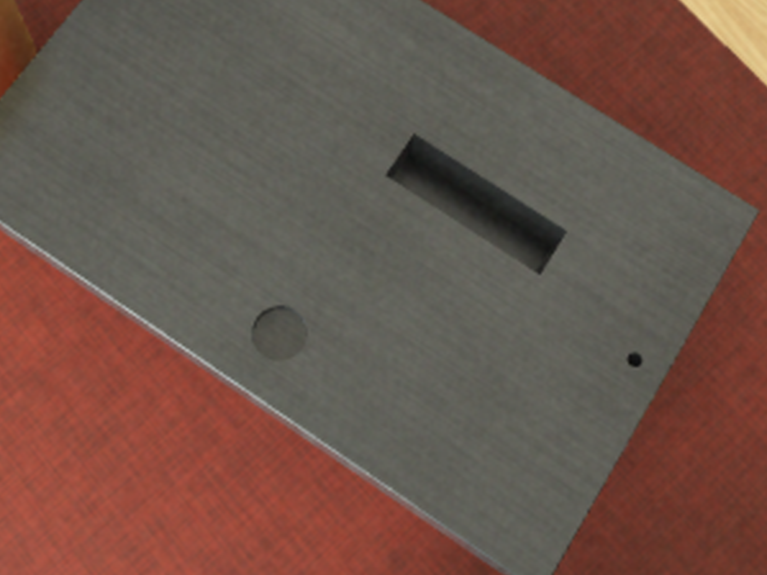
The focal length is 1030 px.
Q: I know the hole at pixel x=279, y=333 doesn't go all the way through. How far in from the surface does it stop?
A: 6 mm
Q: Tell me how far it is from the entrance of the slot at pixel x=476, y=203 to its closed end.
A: 20 mm
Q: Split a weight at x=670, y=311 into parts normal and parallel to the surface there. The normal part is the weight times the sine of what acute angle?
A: 90°
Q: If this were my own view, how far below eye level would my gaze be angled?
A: 79°
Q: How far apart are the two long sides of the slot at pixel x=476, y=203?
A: 15 mm
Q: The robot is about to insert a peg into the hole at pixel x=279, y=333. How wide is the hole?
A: 15 mm
